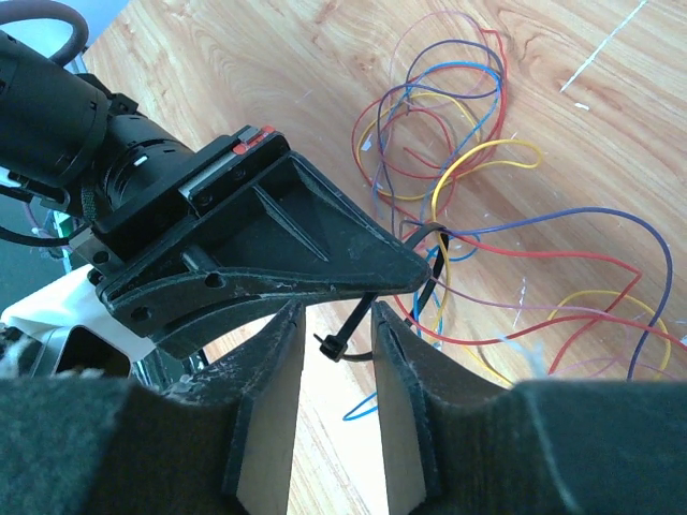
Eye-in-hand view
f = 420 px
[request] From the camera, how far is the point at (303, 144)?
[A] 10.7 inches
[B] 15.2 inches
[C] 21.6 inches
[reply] [B] 15.2 inches
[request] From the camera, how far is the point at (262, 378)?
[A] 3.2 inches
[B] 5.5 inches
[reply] [A] 3.2 inches
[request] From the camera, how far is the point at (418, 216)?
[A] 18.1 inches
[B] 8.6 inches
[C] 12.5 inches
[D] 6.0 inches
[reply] [C] 12.5 inches
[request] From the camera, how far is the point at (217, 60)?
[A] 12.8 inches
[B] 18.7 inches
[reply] [B] 18.7 inches
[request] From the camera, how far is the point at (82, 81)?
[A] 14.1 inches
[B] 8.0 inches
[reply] [B] 8.0 inches
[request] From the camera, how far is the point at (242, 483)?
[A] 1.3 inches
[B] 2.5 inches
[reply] [B] 2.5 inches
